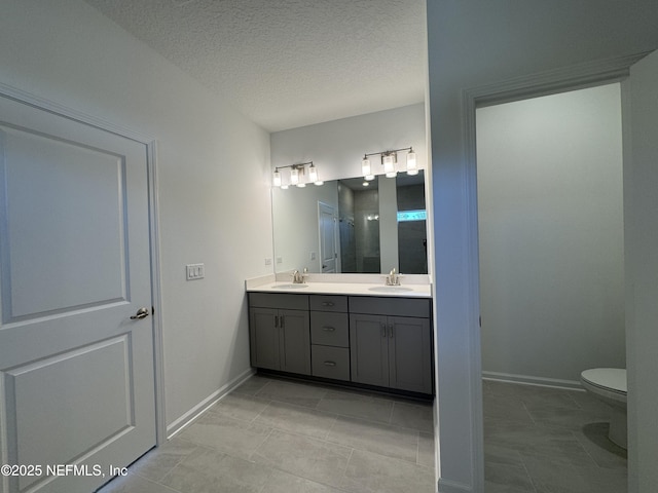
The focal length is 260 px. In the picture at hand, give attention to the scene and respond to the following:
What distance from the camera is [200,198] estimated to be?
2.05 m

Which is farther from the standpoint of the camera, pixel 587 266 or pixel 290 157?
pixel 290 157

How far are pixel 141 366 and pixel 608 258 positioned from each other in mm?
3490

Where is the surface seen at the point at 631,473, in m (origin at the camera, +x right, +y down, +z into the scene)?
(1.30, 0.98, 1.10)

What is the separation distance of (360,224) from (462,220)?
1622 millimetres

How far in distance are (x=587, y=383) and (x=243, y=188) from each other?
3.05 meters

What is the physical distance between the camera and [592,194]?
2.08m

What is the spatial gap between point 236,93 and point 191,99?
1.30ft

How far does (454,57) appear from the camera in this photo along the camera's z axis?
120 centimetres

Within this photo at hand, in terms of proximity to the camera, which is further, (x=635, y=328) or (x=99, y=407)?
(x=99, y=407)

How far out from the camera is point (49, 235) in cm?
120

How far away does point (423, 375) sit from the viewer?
2.01 metres

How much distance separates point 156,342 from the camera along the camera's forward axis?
65.2 inches

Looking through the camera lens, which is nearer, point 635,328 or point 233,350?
point 635,328

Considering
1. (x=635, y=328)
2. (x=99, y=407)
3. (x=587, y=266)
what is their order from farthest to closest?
(x=587, y=266) > (x=99, y=407) > (x=635, y=328)

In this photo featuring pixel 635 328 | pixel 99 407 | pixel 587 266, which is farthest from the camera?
pixel 587 266

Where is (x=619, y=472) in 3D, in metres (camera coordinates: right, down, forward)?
(1.54, 1.20, 1.36)

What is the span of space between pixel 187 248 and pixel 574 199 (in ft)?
10.3

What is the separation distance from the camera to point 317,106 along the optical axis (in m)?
2.47

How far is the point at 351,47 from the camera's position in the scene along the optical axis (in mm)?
1720

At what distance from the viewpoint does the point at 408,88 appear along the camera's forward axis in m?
2.22

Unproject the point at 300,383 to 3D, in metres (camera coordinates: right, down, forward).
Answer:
(-0.27, 1.30, 2.42)

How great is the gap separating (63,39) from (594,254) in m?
3.74
